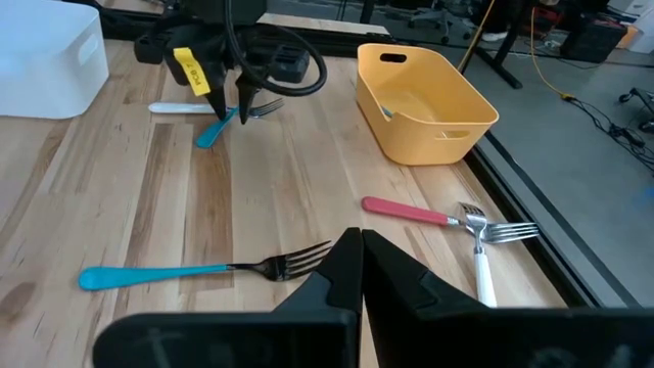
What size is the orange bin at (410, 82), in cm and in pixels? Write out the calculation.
True size ≈ 21.9 cm
Edges: (357, 49), (463, 155)
Size in the image = sqrt((463 - 357)^2 + (155 - 49)^2) = 150 px
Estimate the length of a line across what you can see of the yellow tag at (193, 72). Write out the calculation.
True size ≈ 4.5 cm
Edges: (180, 48), (205, 93)
Size in the image = sqrt((205 - 180)^2 + (93 - 48)^2) = 51 px
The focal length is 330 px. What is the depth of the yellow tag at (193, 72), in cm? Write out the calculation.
Depth = focal length * true size / size in the image = 330 * 4.5 / 51 = 29.1 cm
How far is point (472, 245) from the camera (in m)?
0.363
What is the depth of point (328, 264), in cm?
7.8
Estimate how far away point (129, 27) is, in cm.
52.4
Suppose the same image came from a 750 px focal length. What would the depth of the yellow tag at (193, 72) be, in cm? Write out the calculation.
Depth = focal length * true size / size in the image = 750 * 4.5 / 51 = 66.2 cm
